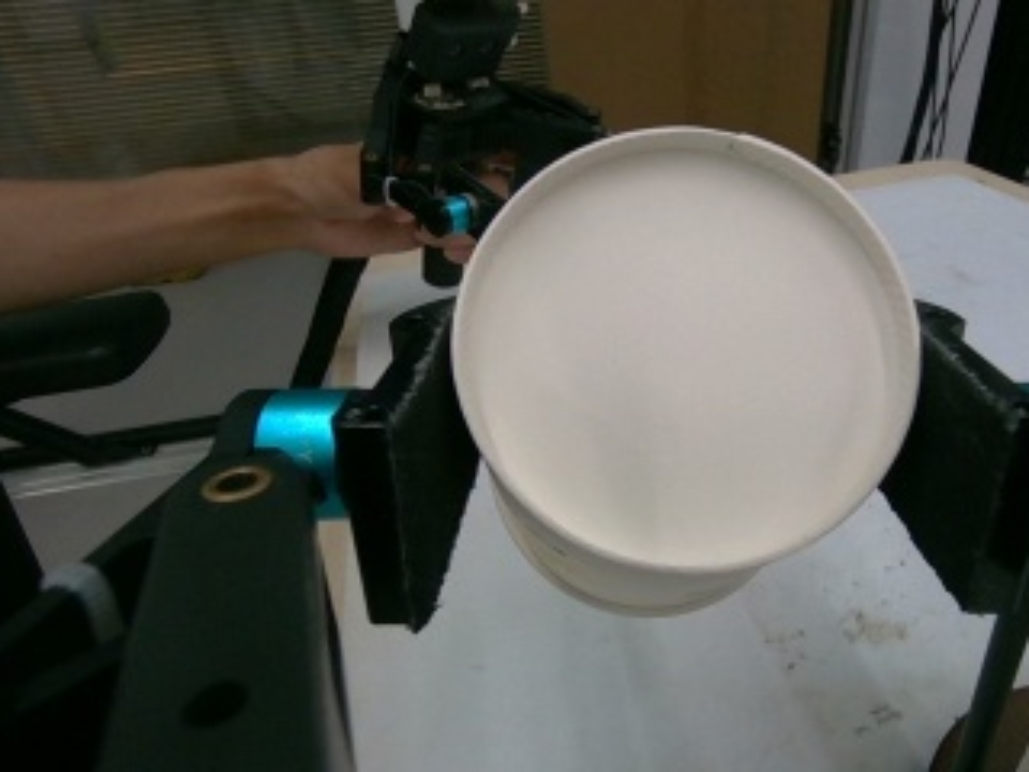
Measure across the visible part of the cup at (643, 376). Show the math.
Physical size ~ 6.1 cm
Edge pixels: (490, 468), (879, 235)
Size in pixels = sqrt((879 - 490)**2 + (468 - 235)**2) = 453 px
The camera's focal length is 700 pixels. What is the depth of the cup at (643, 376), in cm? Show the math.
Distance from the camera = focal length * physical size / size in pixels = 700 * 6.1 / 453 = 9.4 cm
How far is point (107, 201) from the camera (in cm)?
36.1
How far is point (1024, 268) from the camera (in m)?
0.434
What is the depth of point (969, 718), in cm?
15.7
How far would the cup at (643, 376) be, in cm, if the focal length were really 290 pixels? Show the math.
Distance from the camera = focal length * physical size / size in pixels = 290 * 6.1 / 453 = 3.9 cm
